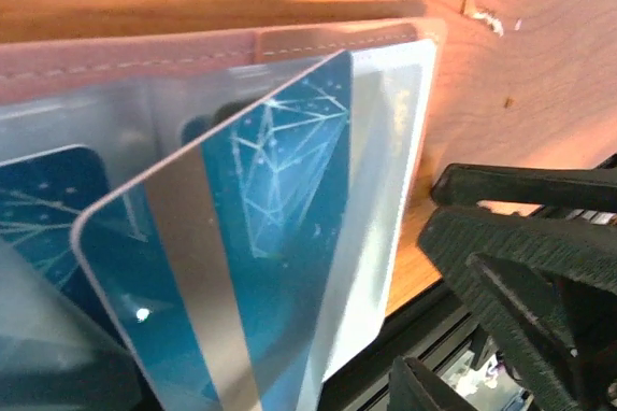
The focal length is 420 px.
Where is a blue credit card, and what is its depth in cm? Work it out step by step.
Location: (30, 198)
Opposite edges: (31, 263), (106, 180)
Size in the image = √((106 − 31)² + (263 − 180)²) = 112 px
Physical size ≈ 1.5 cm
Depth = focal length × physical size / size in the image = 420 × 1.5 / 112 = 5.6 cm
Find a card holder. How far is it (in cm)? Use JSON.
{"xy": [116, 131], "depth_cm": 5.8}
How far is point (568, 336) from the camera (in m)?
0.153
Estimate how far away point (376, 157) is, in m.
0.110
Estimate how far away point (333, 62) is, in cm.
7.3
